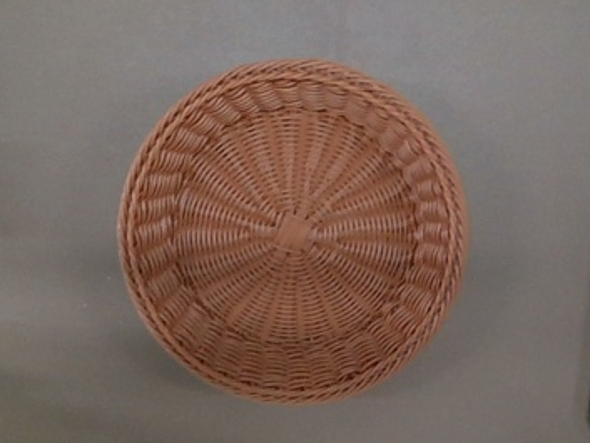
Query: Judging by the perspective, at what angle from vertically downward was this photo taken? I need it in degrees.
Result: 8
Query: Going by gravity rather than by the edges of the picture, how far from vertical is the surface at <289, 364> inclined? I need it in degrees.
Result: 42
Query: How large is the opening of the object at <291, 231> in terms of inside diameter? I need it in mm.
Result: 274
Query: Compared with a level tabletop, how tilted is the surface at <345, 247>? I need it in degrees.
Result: 0
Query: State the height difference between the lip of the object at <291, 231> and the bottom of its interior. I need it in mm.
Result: 47
